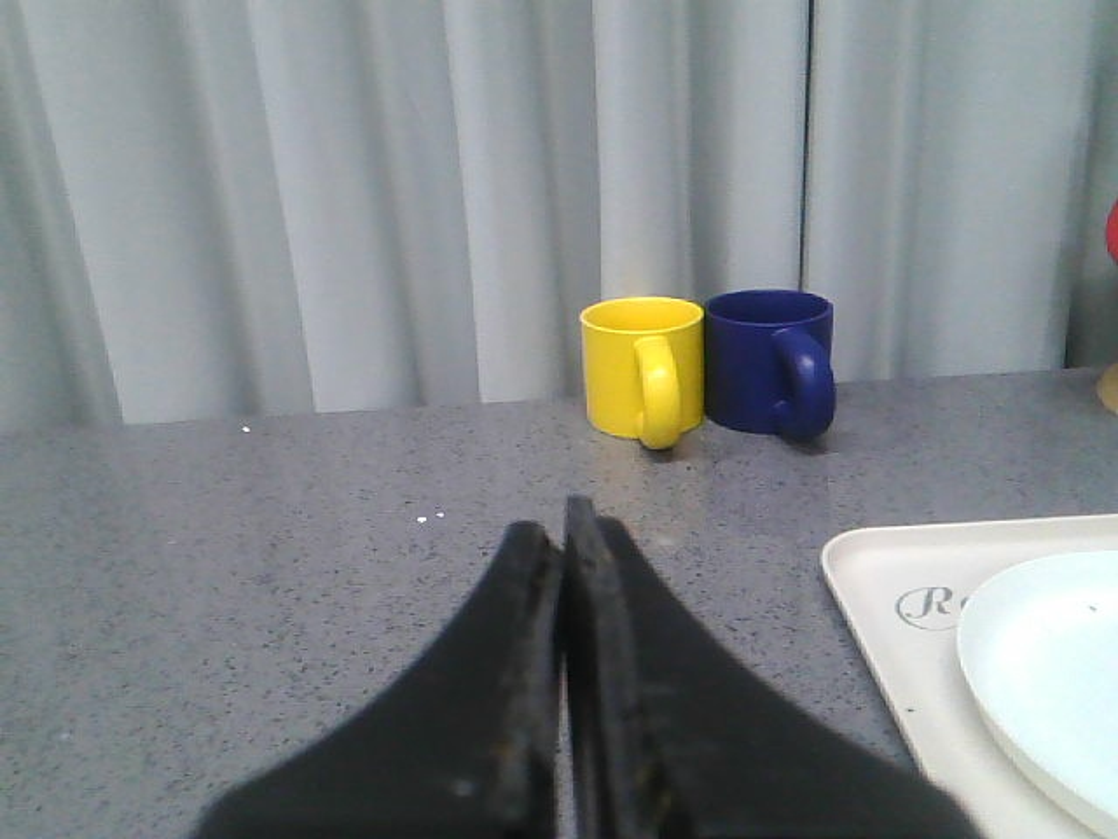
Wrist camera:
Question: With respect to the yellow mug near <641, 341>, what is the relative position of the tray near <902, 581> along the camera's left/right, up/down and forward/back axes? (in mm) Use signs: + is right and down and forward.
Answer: [+115, +126, -152]

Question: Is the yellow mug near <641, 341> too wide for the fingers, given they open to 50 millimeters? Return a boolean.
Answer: True

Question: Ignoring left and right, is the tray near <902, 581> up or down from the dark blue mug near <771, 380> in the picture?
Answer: down

